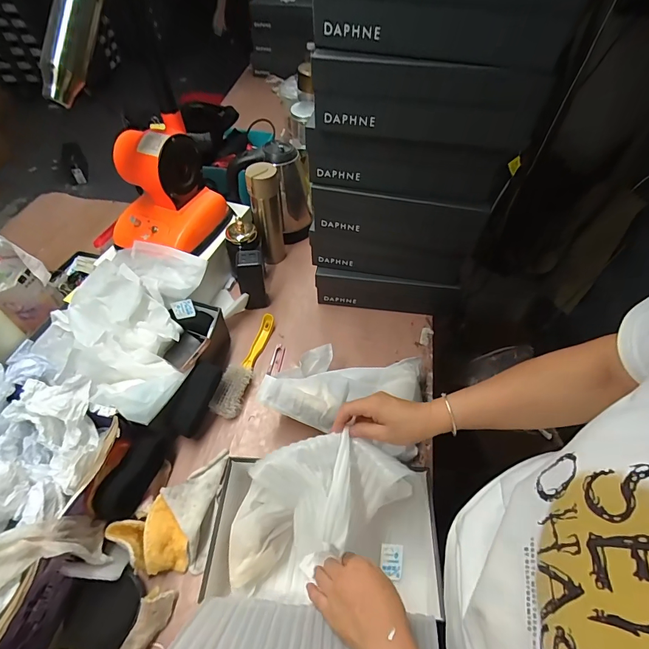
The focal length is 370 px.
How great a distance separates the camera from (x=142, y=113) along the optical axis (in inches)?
35.76

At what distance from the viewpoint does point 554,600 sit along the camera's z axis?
0.24 meters

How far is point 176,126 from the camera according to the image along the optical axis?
27.86 inches

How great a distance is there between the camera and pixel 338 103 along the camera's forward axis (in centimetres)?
52.3

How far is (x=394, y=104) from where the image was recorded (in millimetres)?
501

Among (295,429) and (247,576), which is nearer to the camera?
(247,576)

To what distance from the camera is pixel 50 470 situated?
1.661 ft

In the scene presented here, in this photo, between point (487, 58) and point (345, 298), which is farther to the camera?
point (345, 298)

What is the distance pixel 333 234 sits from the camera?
704 millimetres

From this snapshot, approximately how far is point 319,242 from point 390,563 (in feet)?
1.80

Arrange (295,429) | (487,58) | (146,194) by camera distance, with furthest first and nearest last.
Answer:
(146,194) → (295,429) → (487,58)

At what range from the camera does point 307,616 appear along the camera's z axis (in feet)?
1.44

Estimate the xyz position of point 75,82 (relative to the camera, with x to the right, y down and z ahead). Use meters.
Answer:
(-0.346, -0.335, 0.515)

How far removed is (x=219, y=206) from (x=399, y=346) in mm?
502

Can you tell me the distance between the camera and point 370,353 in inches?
31.26

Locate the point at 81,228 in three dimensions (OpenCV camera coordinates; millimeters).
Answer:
(-706, -278, 1077)

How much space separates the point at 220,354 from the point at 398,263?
39.6 centimetres

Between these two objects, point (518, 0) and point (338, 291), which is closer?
point (518, 0)

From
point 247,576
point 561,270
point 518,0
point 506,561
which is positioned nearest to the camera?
point 506,561

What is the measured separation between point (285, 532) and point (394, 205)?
1.750 ft

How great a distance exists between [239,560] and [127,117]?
3.368 ft

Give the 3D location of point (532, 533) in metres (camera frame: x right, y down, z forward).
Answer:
(0.161, 0.163, 0.288)

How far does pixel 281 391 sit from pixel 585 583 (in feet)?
1.50
